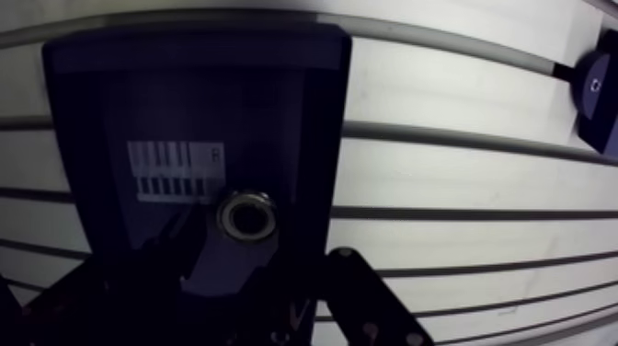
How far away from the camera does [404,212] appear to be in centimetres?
20.3

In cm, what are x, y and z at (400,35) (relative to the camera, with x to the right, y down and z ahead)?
(4.5, -6.9, 15.1)

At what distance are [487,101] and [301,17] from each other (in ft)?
0.34

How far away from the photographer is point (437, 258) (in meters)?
0.22

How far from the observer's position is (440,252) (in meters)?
0.22

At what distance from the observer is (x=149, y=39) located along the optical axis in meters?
0.11

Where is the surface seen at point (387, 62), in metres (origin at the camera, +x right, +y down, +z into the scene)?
(0.038, -0.055, 0.153)

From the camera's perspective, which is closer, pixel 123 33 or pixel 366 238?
pixel 123 33

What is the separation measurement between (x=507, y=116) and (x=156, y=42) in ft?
0.57

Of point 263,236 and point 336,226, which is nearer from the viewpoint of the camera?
point 263,236

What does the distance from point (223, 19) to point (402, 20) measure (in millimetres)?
79

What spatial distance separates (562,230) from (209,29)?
0.27 m

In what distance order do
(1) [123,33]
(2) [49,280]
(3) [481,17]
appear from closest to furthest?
(1) [123,33], (3) [481,17], (2) [49,280]

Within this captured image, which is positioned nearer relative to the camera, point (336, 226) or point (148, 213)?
point (148, 213)

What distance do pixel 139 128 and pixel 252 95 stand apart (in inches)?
2.28

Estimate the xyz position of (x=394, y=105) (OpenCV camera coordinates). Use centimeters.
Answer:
(4.3, -3.7, 16.4)

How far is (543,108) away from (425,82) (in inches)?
3.16

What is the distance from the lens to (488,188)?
194 millimetres

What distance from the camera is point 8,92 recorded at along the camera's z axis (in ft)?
0.47

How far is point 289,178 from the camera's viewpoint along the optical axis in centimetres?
17.4

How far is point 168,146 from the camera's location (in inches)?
6.34

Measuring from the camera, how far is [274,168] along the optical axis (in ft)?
0.56

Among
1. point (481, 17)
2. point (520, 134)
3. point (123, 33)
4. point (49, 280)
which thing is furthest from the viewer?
point (49, 280)
